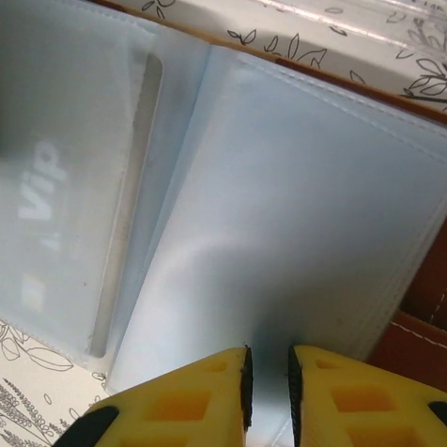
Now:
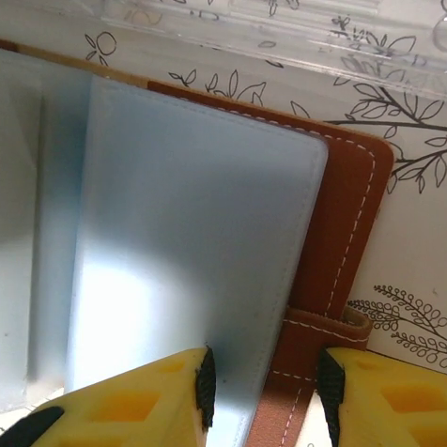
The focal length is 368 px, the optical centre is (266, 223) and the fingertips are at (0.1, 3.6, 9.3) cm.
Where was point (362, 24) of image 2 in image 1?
out of view
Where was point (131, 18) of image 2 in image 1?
out of view
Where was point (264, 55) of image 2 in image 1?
[329, 22]
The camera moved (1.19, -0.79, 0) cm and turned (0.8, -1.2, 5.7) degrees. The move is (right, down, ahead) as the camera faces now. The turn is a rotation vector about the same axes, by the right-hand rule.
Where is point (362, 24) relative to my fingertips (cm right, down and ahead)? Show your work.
Same point in image 1: out of view, so can't triangulate
Depth by eye ≈ 7.5 cm
Right of the camera = (x - centre x) · depth / focal length = (362 - 266) · 7.5 / 368 = 2.0 cm
Down from the camera = (y - centre y) · depth / focal length = (24 - 223) · 7.5 / 368 = -4.1 cm
From the fingertips = (right, down, depth) - fingertips = (2.0, -4.1, 7.5) - (0.1, 3.6, 9.3) = (1.9, -7.7, -1.8) cm
Is that point where the fingertips would close? no
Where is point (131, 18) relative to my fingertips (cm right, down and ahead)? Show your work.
Same point in image 1: out of view, so can't triangulate
Depth by eye ≈ 8.9 cm
Right of the camera = (x - centre x) · depth / focal length = (131 - 266) · 8.9 / 368 = -3.3 cm
Down from the camera = (y - centre y) · depth / focal length = (18 - 223) · 8.9 / 368 = -5.0 cm
From the fingertips = (right, down, depth) - fingertips = (-3.3, -5.0, 8.9) - (0.1, 3.6, 9.3) = (-3.4, -8.6, -0.4) cm
Is that point where the fingertips would close? no
